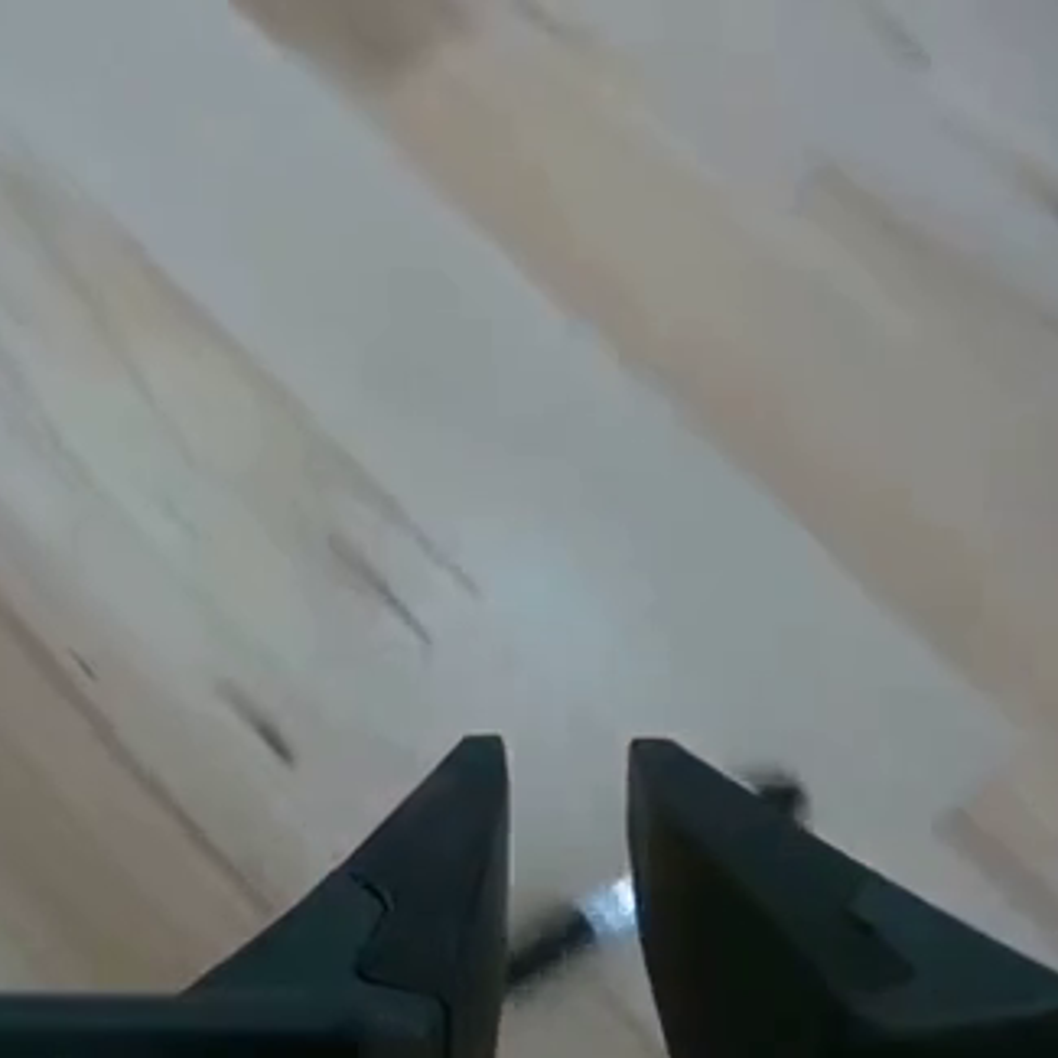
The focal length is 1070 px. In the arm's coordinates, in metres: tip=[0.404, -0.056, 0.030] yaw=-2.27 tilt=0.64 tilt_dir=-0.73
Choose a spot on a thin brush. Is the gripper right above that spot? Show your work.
Thin brush: at (551, 948)
Going straight down, the gripper lands at: (531, 812)
Offset right in the picture ~ 0.002 m
Offset up in the picture ~ -0.019 m
Picture right, in the arm's axes = (cos(yaw), sin(yaw)) = (cos(-2.27), sin(-2.27)) = (-0.644, -0.765)
Picture up, in the arm's axes = (-sin(yaw), cos(yaw)) = (0.765, -0.644)
Move = offset right * picture right + offset up * picture up = 0.002 * (-0.644, -0.765) + (-0.019) * (0.765, -0.644) = (-0.016, 0.011) m
New position = tip + move = (0.404, -0.056) + (-0.016, 0.011) = (0.388, -0.045) m
Distance to move = sqrt((-0.016)**2 + 0.011**2) = 0.019 m
Lined up (within 0.02 m)? 0.019 < 0.02, so yes
